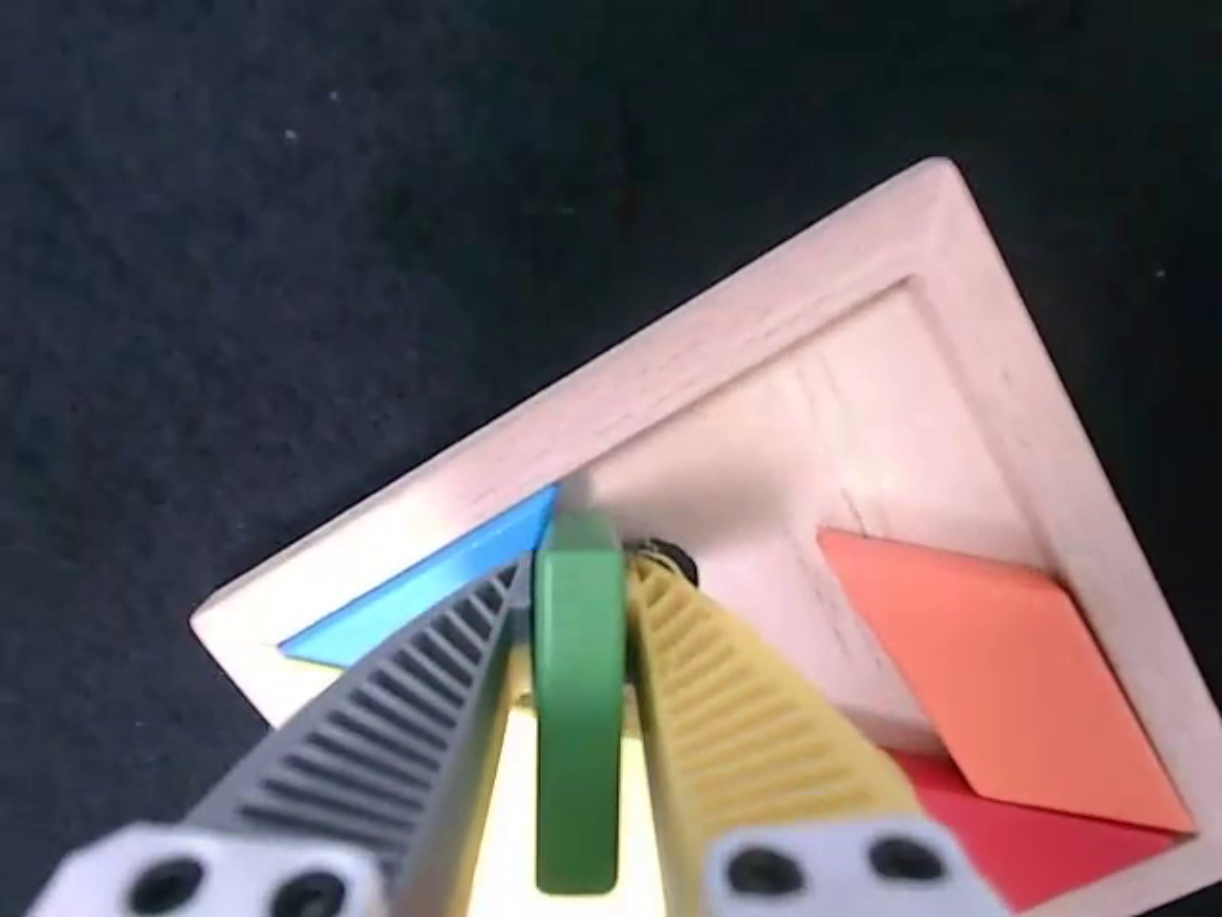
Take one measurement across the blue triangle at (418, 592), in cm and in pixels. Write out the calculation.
Actual size ≈ 4.2 cm
Endpoints: (305, 660), (553, 513)
Size in pixels = √((553 − 305)² + (660 − 513)²) = 288 px
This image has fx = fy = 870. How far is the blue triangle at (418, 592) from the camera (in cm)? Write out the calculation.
Depth = focal length × actual size / size in pixels = 870 × 4.2 / 288 = 12.7 cm
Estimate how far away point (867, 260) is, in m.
0.105
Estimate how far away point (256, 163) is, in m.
0.106
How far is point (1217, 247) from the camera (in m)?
0.103
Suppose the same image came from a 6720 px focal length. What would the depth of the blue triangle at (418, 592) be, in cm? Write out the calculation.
Depth = focal length × actual size / size in pixels = 6720 × 4.2 / 288 = 98.0 cm
